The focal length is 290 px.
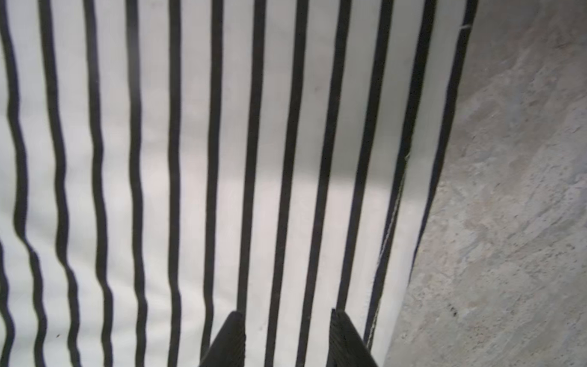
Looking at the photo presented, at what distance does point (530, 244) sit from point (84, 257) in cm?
23.9

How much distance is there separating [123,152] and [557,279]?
0.243 metres

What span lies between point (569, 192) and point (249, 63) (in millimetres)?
176

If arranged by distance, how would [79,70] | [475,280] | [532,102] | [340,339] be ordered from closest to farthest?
[340,339] < [79,70] < [532,102] < [475,280]

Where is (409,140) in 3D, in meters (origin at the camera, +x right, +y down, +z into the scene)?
(0.057, -0.020, 0.144)

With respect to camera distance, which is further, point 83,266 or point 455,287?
point 455,287

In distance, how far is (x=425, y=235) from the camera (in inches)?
6.33

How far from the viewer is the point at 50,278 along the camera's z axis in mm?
149

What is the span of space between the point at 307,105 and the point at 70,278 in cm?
15.0

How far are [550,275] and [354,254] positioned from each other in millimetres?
113

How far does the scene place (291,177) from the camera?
145 millimetres

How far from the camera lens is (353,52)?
13.0 centimetres

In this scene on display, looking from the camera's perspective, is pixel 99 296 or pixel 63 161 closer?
pixel 63 161

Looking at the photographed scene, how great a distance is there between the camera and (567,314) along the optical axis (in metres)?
0.182

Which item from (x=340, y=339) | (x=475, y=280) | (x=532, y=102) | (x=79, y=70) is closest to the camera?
(x=340, y=339)

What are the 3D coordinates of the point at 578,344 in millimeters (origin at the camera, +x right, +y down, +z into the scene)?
(171, 90, 189)

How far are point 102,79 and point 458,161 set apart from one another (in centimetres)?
17.4

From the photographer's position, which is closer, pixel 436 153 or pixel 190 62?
pixel 190 62

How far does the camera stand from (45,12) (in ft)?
0.371

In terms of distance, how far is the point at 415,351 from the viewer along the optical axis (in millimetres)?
183

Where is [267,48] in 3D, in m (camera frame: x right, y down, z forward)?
(-0.012, -0.057, 0.126)

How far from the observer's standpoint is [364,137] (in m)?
0.142

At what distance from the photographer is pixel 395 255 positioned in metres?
0.163
